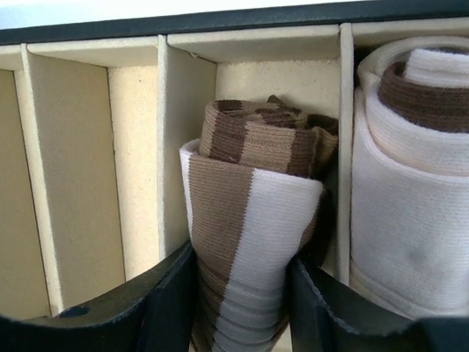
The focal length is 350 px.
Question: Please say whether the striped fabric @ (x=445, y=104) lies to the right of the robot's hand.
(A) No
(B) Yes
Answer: B

